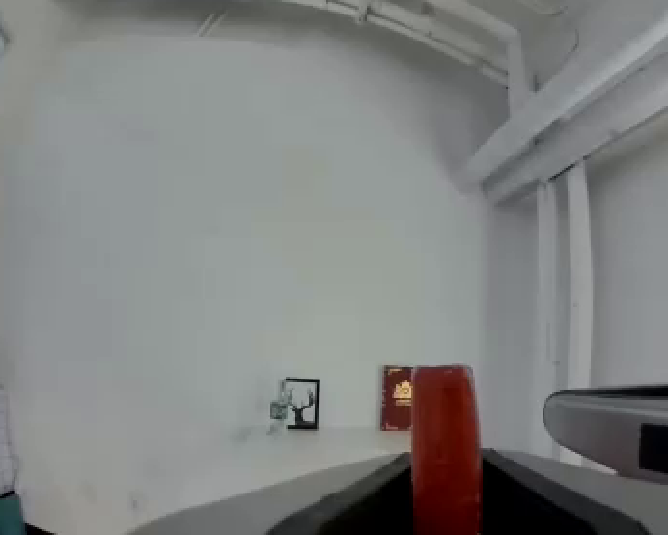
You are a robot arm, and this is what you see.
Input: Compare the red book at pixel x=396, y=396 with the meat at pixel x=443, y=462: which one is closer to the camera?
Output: the meat
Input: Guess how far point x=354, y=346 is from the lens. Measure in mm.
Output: 1198 millimeters
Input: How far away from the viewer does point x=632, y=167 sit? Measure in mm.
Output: 787 millimeters
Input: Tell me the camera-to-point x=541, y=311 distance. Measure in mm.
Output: 998 millimeters
